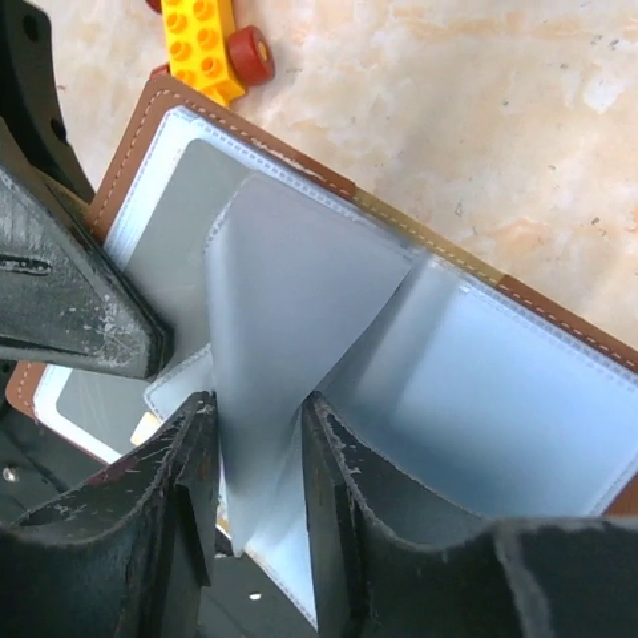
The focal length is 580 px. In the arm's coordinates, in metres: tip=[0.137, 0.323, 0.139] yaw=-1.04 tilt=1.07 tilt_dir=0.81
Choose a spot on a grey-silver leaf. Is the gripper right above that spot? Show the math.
Grey-silver leaf: at (279, 307)
Spot straight below the gripper: (257, 402)
Offset right in the picture ≈ 0.011 m
Offset up in the picture ≈ 0.023 m
Picture right, in the arm's axes = (cos(yaw), sin(yaw)) = (cos(-1.04), sin(-1.04)) = (0.506, -0.862)
Picture up, in the arm's axes = (-sin(yaw), cos(yaw)) = (0.862, 0.506)
Move = offset right × picture right + offset up × picture up = 0.011 × (0.506, -0.862) + 0.023 × (0.862, 0.506) = (0.025, 0.002) m
New position = tip + move = (0.137, 0.323) + (0.025, 0.002) = (0.162, 0.325) m
Distance to move = √(0.025² + 0.002²) = 0.025 m
Lined up (within 0.02 m)? 0.025 ≥ 0.02, so no
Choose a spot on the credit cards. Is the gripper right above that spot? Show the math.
Credit cards: at (177, 246)
Spot straight below the gripper: (257, 402)
Offset right in the picture ≈ -0.014 m
Offset up in the picture ≈ 0.038 m
Picture right, in the arm's axes = (cos(yaw), sin(yaw)) = (cos(-1.04), sin(-1.04)) = (0.506, -0.862)
Picture up, in the arm's axes = (-sin(yaw), cos(yaw)) = (0.862, 0.506)
Move = offset right × picture right + offset up × picture up = -0.014 × (0.506, -0.862) + 0.038 × (0.862, 0.506) = (0.026, 0.031) m
New position = tip + move = (0.137, 0.323) + (0.026, 0.031) = (0.163, 0.354) m
Distance to move = √(0.026² + 0.031²) = 0.040 m
Lined up (within 0.02 m)? 0.040 ≥ 0.02, so no
